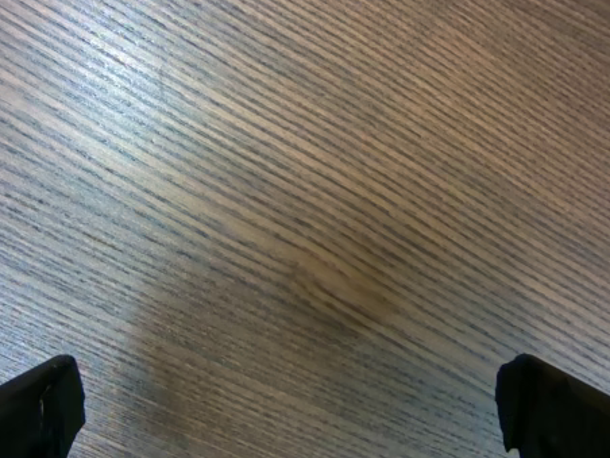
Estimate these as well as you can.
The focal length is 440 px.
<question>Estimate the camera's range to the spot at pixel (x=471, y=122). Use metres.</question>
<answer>Maybe 0.126 metres.</answer>
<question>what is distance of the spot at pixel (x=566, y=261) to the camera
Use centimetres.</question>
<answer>Approximately 12.9 centimetres.</answer>
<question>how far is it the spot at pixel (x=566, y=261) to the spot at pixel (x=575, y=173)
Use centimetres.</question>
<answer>Estimated: 2.6 centimetres.</answer>
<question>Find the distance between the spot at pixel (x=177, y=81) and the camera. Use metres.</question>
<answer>Estimated at 0.118 metres.</answer>
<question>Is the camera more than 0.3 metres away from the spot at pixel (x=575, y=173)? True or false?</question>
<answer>false</answer>
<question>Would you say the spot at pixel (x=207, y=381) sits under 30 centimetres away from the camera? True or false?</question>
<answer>true</answer>
